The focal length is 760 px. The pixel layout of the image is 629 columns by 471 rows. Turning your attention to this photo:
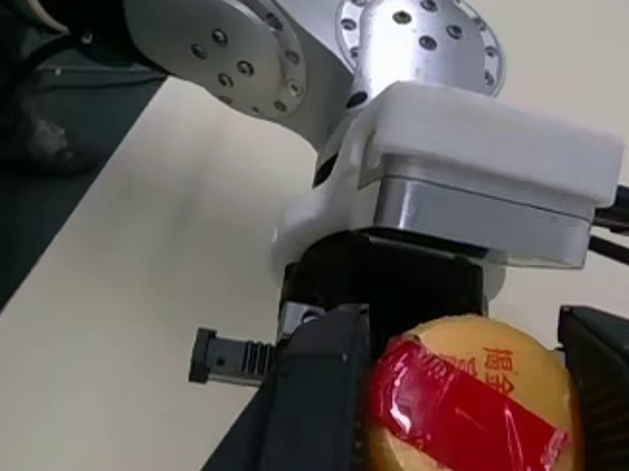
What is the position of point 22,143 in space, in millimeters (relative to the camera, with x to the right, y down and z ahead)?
(-414, -131, 1128)

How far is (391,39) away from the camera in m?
0.219

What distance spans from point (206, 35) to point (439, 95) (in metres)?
0.129

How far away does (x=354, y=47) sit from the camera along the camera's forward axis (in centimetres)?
21.8

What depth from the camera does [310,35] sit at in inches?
8.57

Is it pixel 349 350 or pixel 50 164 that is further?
pixel 50 164

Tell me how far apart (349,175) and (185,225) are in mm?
206

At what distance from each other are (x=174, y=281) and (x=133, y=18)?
112mm

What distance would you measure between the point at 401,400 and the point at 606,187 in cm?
6.0

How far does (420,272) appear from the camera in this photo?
179 mm

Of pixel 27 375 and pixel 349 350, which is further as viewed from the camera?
pixel 27 375

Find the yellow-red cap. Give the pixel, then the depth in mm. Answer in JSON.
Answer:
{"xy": [468, 421], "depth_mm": 85}

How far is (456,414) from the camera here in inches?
3.34

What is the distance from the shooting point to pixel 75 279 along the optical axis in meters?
0.311

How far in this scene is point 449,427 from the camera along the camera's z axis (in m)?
0.084

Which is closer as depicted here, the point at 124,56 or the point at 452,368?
the point at 452,368

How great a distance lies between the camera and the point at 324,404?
0.237 feet

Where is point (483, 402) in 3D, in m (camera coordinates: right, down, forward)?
(0.019, 0.019, 0.086)
